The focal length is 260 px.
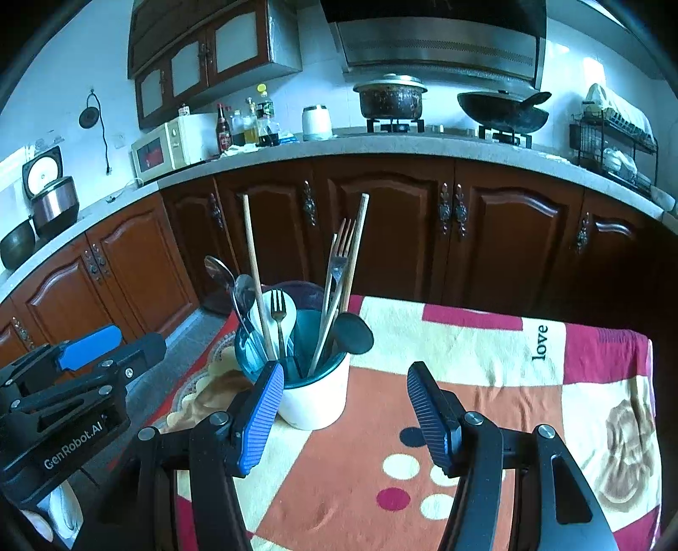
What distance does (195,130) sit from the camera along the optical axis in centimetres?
97.1

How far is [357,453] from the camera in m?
0.265

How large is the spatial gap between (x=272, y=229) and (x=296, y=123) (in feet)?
2.274

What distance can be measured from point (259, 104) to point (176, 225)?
64.9cm

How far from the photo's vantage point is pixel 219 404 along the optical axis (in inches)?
12.98

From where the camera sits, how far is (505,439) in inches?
2.71

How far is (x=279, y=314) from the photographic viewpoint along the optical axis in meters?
0.283

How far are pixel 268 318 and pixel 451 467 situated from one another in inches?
9.55

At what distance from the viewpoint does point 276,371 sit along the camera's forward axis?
11.5 centimetres

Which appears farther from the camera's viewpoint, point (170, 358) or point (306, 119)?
point (170, 358)

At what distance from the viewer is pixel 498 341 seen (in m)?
0.328

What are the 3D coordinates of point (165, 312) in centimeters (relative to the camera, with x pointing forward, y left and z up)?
(108.4, 86.9, -5.6)

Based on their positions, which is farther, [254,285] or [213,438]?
[254,285]

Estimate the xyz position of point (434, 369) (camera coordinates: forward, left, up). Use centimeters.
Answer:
(34.2, -13.0, -9.6)

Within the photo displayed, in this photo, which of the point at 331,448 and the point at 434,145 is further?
the point at 434,145

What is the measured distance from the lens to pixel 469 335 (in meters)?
0.344

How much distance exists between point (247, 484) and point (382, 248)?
697mm
